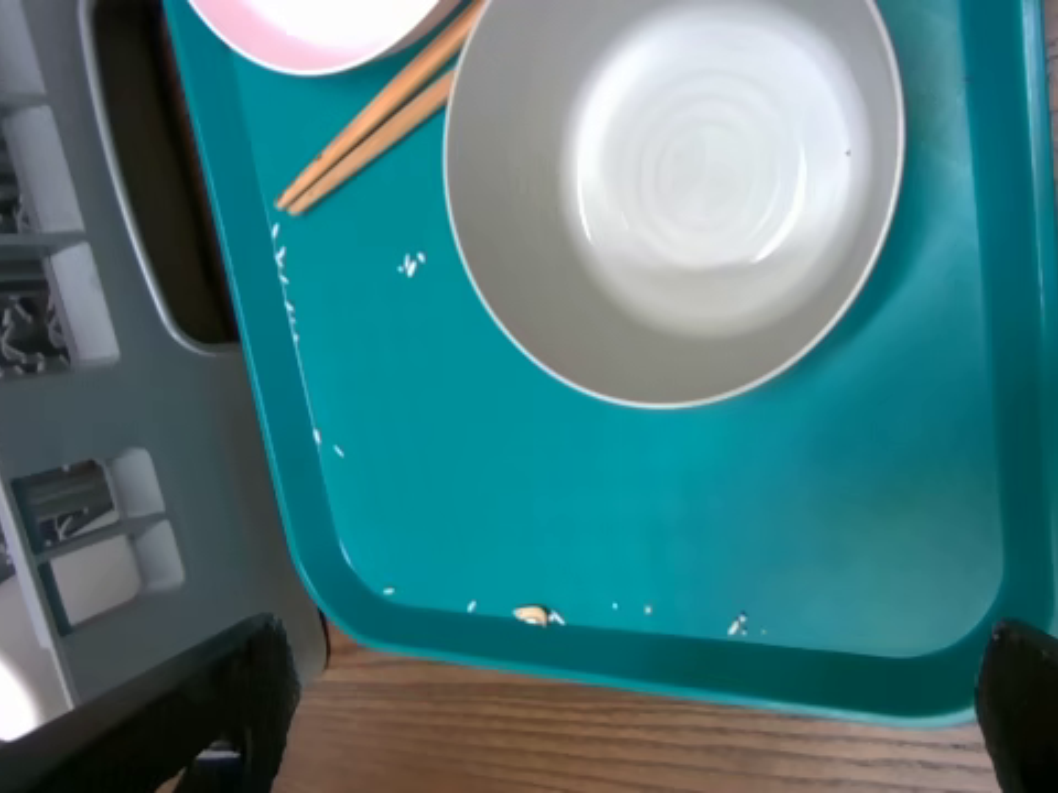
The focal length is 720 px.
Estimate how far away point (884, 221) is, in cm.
17.9
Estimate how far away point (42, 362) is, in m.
0.27
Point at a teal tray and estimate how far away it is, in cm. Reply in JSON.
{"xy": [838, 505], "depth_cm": 21.5}
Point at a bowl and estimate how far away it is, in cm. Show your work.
Pixel: (675, 133)
Opposite edges: (448, 203), (893, 203)
Size in pixels = 893 - 448 = 445 px
Actual size ≈ 12.4 cm
Depth = focal length · actual size / size in pixels = 720 · 12.4 / 445 = 20.1 cm
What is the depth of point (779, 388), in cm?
21.7
